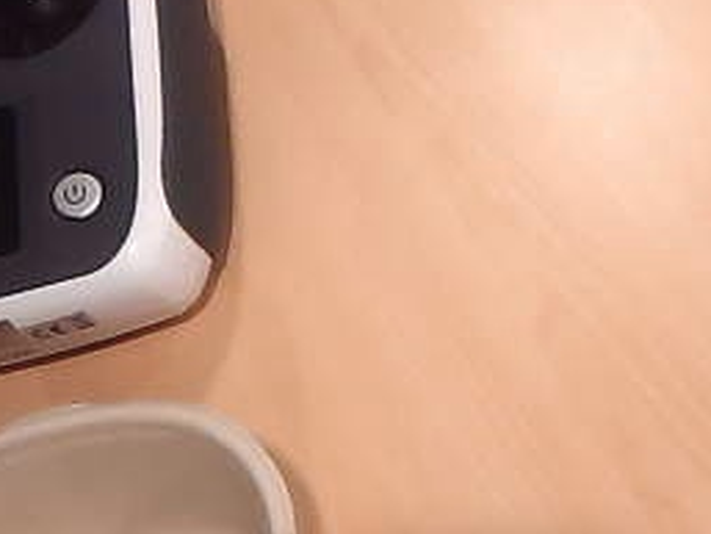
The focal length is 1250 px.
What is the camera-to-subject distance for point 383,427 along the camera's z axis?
336 millimetres

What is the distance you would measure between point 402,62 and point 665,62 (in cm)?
8.1

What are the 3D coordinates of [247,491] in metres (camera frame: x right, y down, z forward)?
(-0.026, 0.055, 0.310)

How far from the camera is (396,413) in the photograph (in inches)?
13.24

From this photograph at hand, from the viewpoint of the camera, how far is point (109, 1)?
35.6 cm

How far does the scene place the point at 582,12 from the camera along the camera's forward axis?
0.38 meters

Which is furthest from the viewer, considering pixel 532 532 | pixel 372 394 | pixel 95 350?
pixel 95 350

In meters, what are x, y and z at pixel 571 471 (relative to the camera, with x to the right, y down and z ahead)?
(0.055, 0.052, 0.315)

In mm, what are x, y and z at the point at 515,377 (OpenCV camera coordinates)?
(42, 29, 331)

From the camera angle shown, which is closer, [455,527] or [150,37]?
[455,527]

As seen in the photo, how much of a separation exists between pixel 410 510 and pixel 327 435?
0.105 feet

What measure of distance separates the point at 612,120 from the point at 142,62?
132 mm

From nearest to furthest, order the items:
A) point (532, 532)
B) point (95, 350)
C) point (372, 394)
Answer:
point (532, 532) → point (372, 394) → point (95, 350)

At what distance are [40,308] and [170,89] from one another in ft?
0.22

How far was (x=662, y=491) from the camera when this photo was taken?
30.6 centimetres

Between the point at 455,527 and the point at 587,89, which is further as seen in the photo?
the point at 587,89

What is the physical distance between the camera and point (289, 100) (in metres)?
0.39

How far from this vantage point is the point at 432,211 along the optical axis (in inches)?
14.20

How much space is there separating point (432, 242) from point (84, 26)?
0.11 meters

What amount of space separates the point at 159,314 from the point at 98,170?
0.137 ft

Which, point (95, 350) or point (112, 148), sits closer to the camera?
point (112, 148)

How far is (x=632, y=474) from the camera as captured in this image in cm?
31.0

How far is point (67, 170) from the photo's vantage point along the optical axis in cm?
34.4
